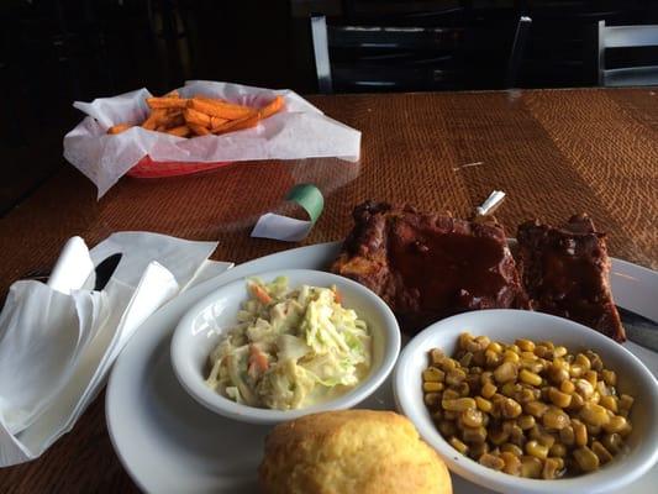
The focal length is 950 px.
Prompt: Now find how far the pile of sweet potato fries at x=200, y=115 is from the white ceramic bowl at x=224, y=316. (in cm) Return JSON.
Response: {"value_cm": 25.6}

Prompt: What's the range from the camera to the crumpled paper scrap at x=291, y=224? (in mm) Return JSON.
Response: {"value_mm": 662}

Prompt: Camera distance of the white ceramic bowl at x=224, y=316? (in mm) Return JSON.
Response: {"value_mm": 560}

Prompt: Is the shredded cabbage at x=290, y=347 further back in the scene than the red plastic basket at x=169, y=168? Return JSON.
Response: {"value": false}

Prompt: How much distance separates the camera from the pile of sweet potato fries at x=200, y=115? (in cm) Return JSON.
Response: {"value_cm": 76.5}

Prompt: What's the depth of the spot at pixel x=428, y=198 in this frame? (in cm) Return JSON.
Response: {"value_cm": 70.6}

